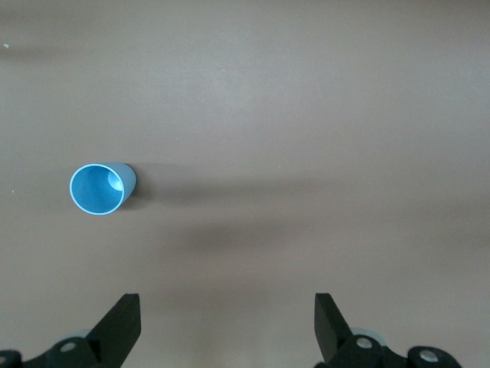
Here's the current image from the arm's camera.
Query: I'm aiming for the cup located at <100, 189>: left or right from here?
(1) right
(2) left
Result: (2)
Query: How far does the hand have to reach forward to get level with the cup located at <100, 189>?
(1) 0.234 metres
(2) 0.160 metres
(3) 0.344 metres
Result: (3)
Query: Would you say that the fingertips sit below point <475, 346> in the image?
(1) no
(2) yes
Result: (1)
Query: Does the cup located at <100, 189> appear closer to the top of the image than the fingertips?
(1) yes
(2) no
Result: (1)
